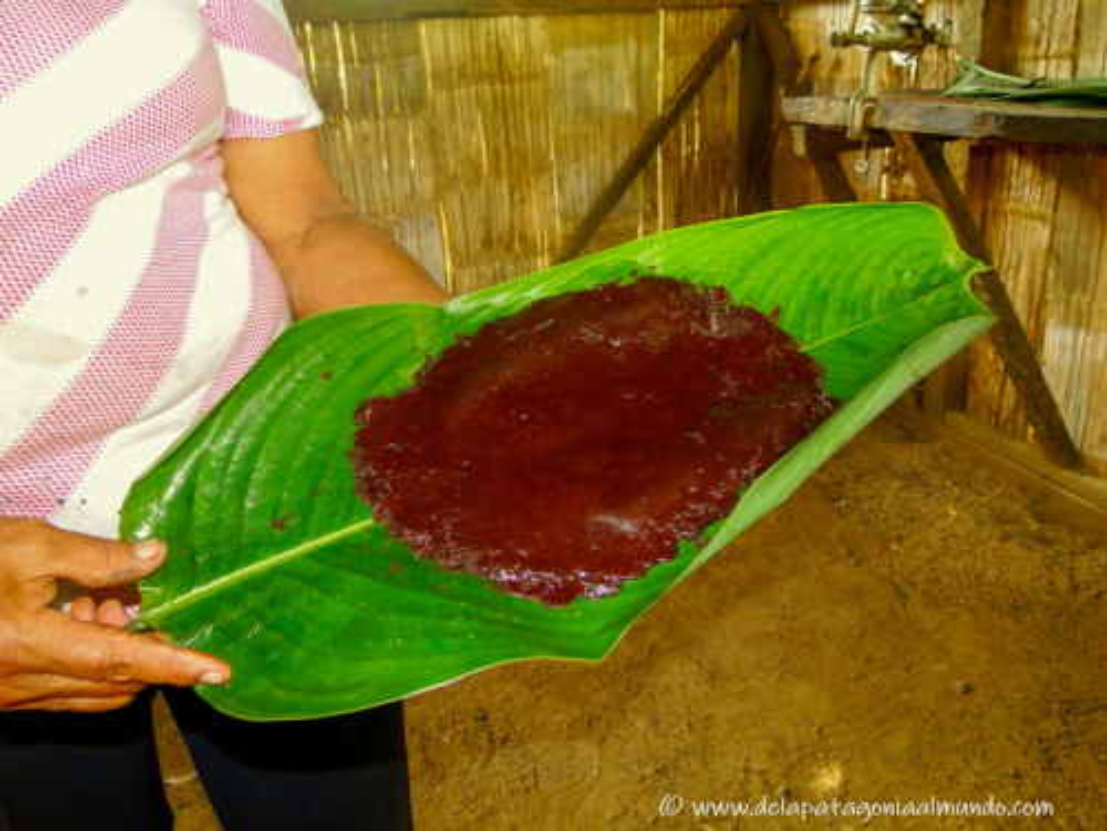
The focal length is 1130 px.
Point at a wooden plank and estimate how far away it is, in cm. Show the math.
Position in the image: (995, 300)
Edges: (915, 136), (1070, 464)
Apparent span = sqrt((1070 - 915)**2 + (464 - 136)**2) = 363 px
Physical span ~ 60.7 cm
Depth = focal length * physical span / apparent span = 1130 * 60.7 / 363 = 189.0 cm
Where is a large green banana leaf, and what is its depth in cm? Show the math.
Position in the image: (441, 623)
Edges: (142, 617), (959, 251)
Apparent span = sqrt((959 - 142)**2 + (617 - 251)**2) = 895 px
Physical span ~ 55.1 cm
Depth = focal length * physical span / apparent span = 1130 * 55.1 / 895 = 69.6 cm
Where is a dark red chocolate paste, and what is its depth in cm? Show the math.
Position in the image: (585, 437)
Edges: (368, 499), (815, 366)
Apparent span = sqrt((815 - 368)**2 + (499 - 366)**2) = 466 px
Physical span ~ 29.4 cm
Depth = focal length * physical span / apparent span = 1130 * 29.4 / 466 = 71.3 cm
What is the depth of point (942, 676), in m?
1.633
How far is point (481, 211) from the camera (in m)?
2.660
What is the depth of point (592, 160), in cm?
278.2
